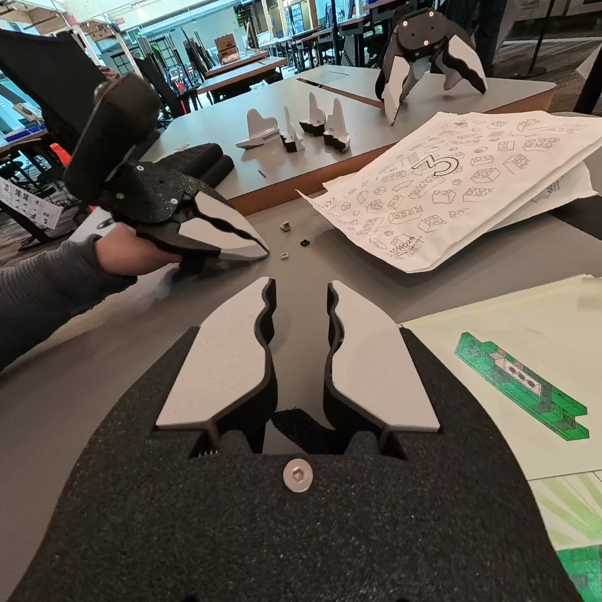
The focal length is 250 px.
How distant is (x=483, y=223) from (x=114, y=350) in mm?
344

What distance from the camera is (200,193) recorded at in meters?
0.263

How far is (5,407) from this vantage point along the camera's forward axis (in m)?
0.232

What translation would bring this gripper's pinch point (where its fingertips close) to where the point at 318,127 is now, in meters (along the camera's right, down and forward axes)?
(0.030, -0.294, 0.298)

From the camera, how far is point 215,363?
78 mm

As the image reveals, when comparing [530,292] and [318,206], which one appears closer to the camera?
[530,292]

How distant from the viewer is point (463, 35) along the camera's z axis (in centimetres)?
37.8

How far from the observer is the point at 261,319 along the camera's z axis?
9.7 cm

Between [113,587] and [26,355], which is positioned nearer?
[113,587]

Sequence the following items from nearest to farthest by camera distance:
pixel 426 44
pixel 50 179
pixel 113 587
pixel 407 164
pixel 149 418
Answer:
1. pixel 113 587
2. pixel 149 418
3. pixel 407 164
4. pixel 426 44
5. pixel 50 179

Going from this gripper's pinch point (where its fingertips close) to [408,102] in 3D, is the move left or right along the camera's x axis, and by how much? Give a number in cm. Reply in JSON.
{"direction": "right", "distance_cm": 19.5}

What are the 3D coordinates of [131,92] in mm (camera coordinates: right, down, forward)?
(-109, -134, 162)

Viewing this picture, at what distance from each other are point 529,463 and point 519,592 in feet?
0.375

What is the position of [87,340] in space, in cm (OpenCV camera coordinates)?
(-22.8, 4.2, 26.9)

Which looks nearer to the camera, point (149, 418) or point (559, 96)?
point (149, 418)

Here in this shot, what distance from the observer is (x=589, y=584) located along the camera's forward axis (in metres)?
0.088

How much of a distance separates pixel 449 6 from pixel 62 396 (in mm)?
2857

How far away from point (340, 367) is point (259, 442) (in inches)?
4.41

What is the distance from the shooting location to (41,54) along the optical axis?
24.16 inches

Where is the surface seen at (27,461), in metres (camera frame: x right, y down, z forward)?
(-0.204, 0.120, 0.189)

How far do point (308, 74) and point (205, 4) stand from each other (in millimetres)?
5953

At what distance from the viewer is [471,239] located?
0.629 feet

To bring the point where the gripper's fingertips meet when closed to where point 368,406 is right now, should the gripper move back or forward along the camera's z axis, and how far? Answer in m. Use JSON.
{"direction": "back", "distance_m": 0.077}

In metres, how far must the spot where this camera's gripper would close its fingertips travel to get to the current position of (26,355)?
0.346

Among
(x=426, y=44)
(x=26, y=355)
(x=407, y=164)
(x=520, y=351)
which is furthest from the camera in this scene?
(x=426, y=44)

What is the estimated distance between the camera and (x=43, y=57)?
0.615 meters

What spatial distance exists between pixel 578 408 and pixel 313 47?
6.976 metres
